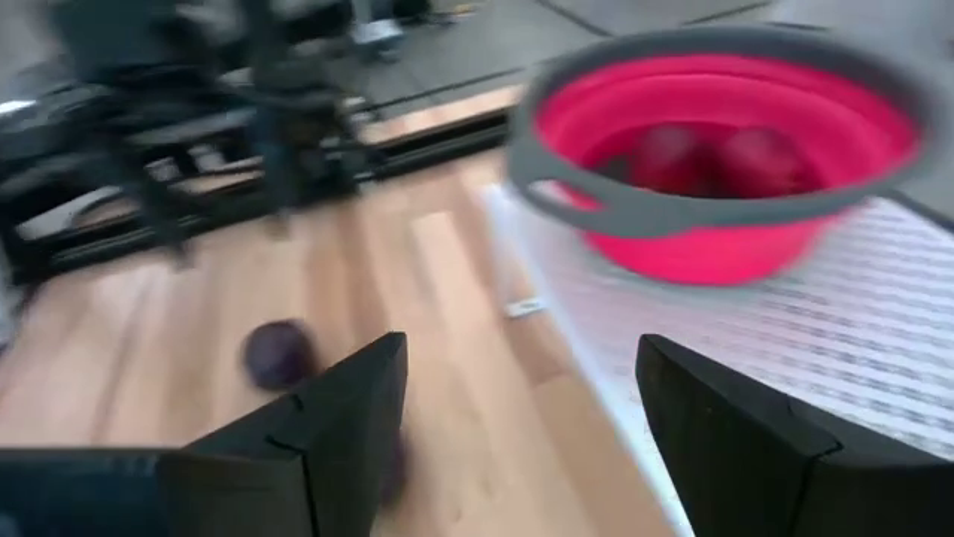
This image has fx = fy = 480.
### Which way do you tap the dark red fruit seen at (279,358), right or left in this view, to close the gap between it and the red ball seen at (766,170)?
right

### Suppose the arm on whichever side of the frame is closer handles the red ball. Is that the right-side arm?
yes

### If the photo is revealed on screen with an upward wipe, which of the dark red fruit seen at (279,358) or the red ball shows up first?
the dark red fruit

